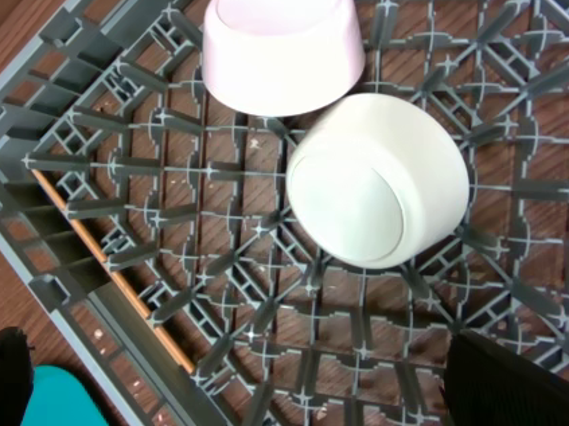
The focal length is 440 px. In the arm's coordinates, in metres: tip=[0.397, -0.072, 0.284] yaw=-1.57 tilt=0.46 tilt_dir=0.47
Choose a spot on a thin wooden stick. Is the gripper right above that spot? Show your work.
Thin wooden stick: pixel (81, 229)
Spot straight below the gripper: (305, 236)
Gap right in the picture: about -0.210 m
Gap up in the picture: about -0.007 m
Picture right, in the arm's axes = (cos(yaw), sin(yaw)) = (cos(-1.57), sin(-1.57)) = (0.001, -1.000)
Picture up, in the arm's axes = (-sin(yaw), cos(yaw)) = (1.000, 0.001)
Move = gap right * picture right + gap up * picture up = -0.210 * (0.001, -1.000) + (-0.007) * (1.000, 0.001) = (-0.007, 0.210) m
Target = tip + move = (0.397, -0.072) + (-0.007, 0.210) = (0.390, 0.138) m
Distance to move = sqrt((-0.007)^2 + 0.210^2) = 0.210 m
Lined up (within 0.02 m)? 0.210 >= 0.02, so no
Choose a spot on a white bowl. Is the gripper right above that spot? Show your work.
White bowl: pixel (377, 174)
Spot straight below the gripper: (305, 236)
Gap right in the picture: about 0.043 m
Gap up in the picture: about 0.042 m
Picture right, in the arm's axes = (cos(yaw), sin(yaw)) = (cos(-1.57), sin(-1.57)) = (0.001, -1.000)
Picture up, in the arm's axes = (-sin(yaw), cos(yaw)) = (1.000, 0.001)
Move = gap right * picture right + gap up * picture up = 0.043 * (0.001, -1.000) + 0.042 * (1.000, 0.001) = (0.042, -0.043) m
Target = tip + move = (0.397, -0.072) + (0.042, -0.043) = (0.439, -0.115) m
Distance to move = sqrt(0.042^2 + (-0.043)^2) = 0.060 m
Lined up (within 0.02 m)? 0.060 >= 0.02, so no
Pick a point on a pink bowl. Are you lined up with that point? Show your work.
Pink bowl: pixel (284, 45)
Spot straight below the gripper: (305, 236)
Gap right in the picture: about -0.011 m
Gap up in the picture: about 0.120 m
Picture right, in the arm's axes = (cos(yaw), sin(yaw)) = (cos(-1.57), sin(-1.57)) = (0.001, -1.000)
Picture up, in the arm's axes = (-sin(yaw), cos(yaw)) = (1.000, 0.001)
Move = gap right * picture right + gap up * picture up = -0.011 * (0.001, -1.000) + 0.120 * (1.000, 0.001) = (0.120, 0.011) m
Target = tip + move = (0.397, -0.072) + (0.120, 0.011) = (0.517, -0.061) m
Distance to move = sqrt(0.120^2 + 0.011^2) = 0.121 m
Lined up (within 0.02 m)? 0.121 >= 0.02, so no
